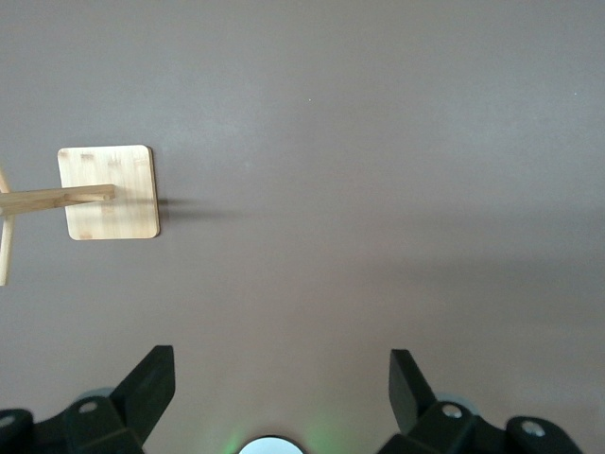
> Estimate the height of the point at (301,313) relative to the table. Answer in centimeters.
It's 0.0 cm up.
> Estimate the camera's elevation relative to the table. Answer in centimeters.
It's 63.4 cm up.
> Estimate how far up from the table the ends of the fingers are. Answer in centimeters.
The drop is 48.3 cm.
